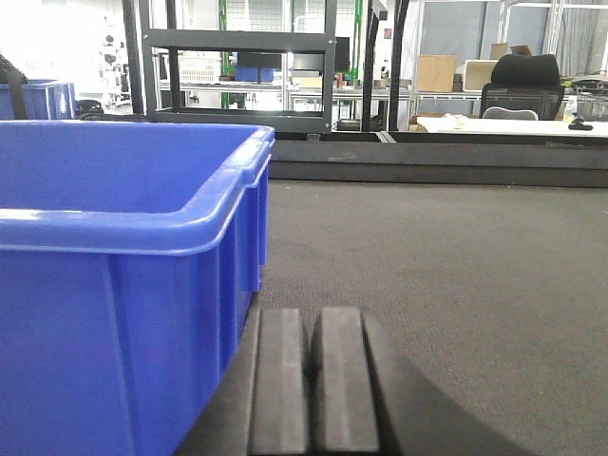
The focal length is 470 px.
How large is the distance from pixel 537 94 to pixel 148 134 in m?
3.19

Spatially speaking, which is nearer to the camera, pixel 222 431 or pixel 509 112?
pixel 222 431

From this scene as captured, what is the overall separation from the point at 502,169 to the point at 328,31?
0.92m

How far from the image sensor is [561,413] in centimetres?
34.5

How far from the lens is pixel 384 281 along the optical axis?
0.55 metres

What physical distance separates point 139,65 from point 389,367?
7.187ft

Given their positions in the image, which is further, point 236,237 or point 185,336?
point 236,237

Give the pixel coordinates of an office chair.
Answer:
(518,80)

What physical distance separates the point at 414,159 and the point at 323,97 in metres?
0.78

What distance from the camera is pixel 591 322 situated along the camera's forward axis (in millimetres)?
470

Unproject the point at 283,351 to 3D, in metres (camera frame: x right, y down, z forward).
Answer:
(-0.004, 0.027, 0.093)

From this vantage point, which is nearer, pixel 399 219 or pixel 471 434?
pixel 471 434

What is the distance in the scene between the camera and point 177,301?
0.772 feet

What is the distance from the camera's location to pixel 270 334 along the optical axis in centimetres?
10.0

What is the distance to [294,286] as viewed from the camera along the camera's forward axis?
537mm

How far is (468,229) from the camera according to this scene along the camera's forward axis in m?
0.74

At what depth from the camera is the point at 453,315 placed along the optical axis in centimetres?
48.0

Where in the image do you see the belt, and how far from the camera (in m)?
(446, 256), 0.629 m

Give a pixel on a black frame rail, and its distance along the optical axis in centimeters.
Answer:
(428, 157), 100.9 centimeters

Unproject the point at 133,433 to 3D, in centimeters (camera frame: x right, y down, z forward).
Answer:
(-9.3, 12.0, 26.0)
